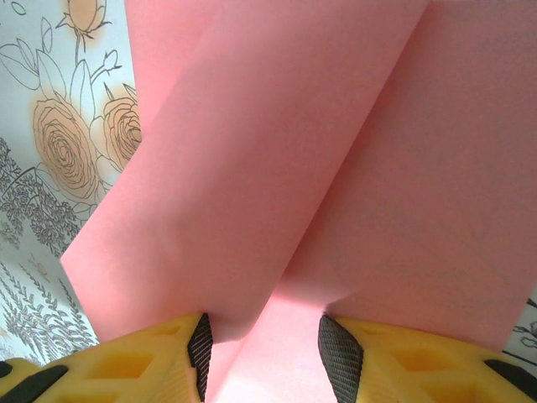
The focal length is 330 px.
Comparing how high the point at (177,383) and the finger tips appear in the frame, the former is lower.
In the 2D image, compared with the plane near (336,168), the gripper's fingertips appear lower.
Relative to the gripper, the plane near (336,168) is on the right.
